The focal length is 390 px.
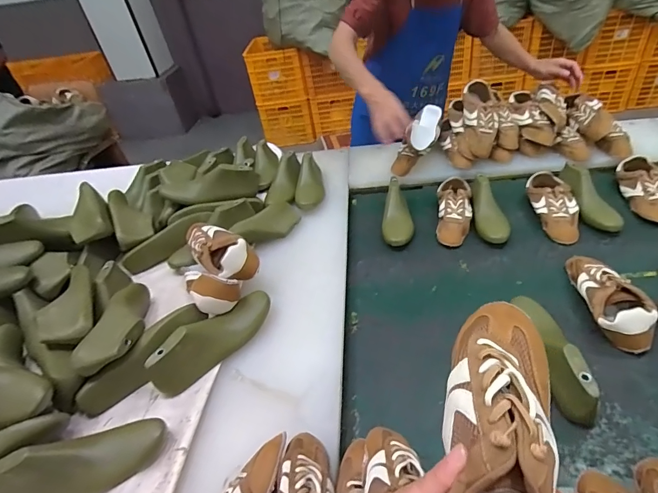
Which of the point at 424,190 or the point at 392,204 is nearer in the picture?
the point at 392,204

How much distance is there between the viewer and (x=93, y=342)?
71.4cm

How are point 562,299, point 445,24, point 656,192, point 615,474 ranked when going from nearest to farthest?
point 615,474, point 562,299, point 656,192, point 445,24

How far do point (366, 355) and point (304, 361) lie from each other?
129mm

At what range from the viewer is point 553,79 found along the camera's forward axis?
1.195 m

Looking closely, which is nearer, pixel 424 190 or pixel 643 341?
pixel 643 341

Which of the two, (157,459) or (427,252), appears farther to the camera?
(427,252)

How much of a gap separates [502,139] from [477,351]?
101.5 centimetres

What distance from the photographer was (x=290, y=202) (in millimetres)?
1102

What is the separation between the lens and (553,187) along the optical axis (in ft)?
3.263

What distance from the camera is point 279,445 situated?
54.7 cm

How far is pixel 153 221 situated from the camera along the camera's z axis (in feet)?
3.475

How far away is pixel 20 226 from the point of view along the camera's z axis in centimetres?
95.6

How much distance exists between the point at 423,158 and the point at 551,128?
1.227 feet

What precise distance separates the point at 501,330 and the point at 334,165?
39.92 inches

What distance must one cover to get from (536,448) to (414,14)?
127.5cm

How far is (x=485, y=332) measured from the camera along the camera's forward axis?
1.051 feet

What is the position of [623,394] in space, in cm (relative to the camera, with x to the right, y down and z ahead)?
(49.0, 24.6, 61.7)

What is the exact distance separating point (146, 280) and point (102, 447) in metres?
0.427

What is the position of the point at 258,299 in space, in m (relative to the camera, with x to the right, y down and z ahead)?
(-0.141, 0.107, 0.802)

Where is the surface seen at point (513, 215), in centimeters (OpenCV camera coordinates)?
(49.5, -8.3, 101.0)

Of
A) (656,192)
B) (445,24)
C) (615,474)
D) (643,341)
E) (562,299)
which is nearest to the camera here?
(615,474)

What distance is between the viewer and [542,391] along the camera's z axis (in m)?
0.308
